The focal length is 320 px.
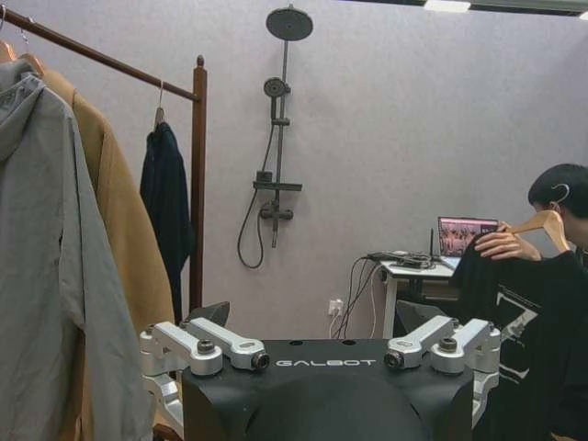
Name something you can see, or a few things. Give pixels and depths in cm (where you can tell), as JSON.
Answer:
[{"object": "light wooden hanger", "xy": [542, 223]}, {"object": "garment", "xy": [514, 313], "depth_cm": 86.2}]

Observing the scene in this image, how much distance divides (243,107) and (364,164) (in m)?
0.756

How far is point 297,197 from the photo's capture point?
1844 mm

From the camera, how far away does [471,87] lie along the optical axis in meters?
1.806

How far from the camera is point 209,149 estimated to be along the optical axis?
1.810 m

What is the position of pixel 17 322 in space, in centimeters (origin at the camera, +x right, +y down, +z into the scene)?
(-45.4, 17.1, 54.2)

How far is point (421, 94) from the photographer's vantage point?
1802 millimetres

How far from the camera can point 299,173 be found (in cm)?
183.3

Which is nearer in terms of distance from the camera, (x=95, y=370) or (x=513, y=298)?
(x=95, y=370)

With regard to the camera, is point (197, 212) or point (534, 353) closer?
point (534, 353)

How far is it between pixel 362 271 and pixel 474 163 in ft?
2.951

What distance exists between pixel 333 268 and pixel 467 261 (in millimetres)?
926

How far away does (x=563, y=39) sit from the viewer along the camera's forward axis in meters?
1.794

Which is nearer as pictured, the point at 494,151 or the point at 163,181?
the point at 163,181

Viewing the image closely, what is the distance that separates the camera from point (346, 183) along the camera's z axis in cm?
184.0

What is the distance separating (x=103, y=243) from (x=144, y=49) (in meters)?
1.576

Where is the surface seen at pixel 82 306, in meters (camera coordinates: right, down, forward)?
(-0.324, 0.136, 0.512)

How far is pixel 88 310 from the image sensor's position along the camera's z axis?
1.674 ft
